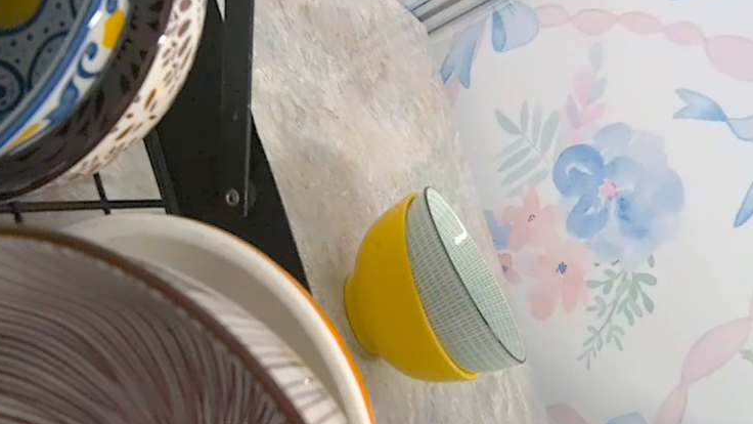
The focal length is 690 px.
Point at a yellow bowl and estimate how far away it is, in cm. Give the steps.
Pixel: (385, 299)
Edges: (372, 226), (422, 379)
Apparent size = sqrt((422 - 372)^2 + (379 - 226)^2) = 161 px
Physical size: about 8.5 cm
Depth = focal length * physical size / apparent size = 690 * 8.5 / 161 = 36.4 cm
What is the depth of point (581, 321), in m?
0.761
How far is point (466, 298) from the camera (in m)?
0.346
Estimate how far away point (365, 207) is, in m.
0.474
